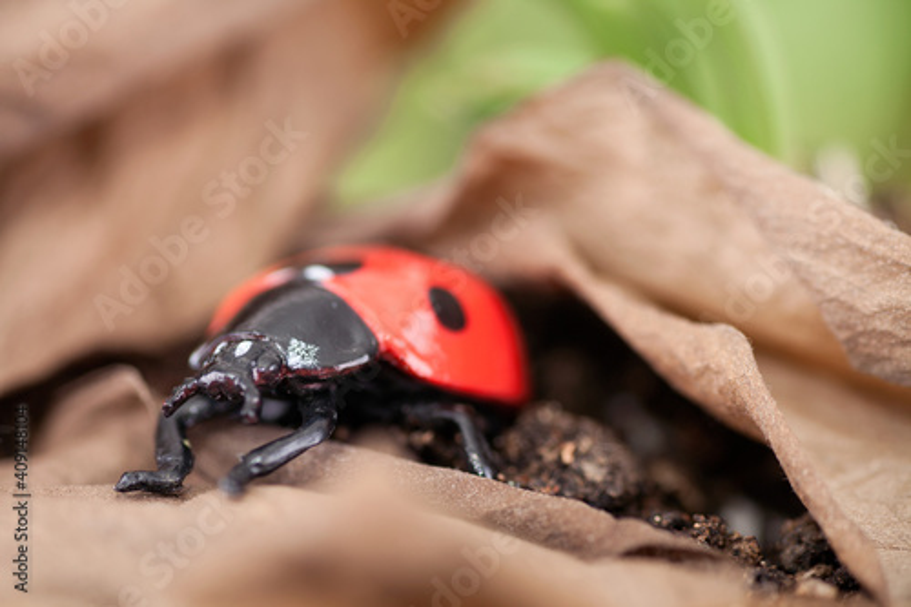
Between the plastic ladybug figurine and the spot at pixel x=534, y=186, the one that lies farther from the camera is the spot at pixel x=534, y=186.
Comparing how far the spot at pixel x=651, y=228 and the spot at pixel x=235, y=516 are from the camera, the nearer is the spot at pixel x=235, y=516.
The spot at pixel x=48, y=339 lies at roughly 13.6 cm from the camera.
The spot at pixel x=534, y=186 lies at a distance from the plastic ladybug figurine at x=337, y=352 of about 3.5 cm.
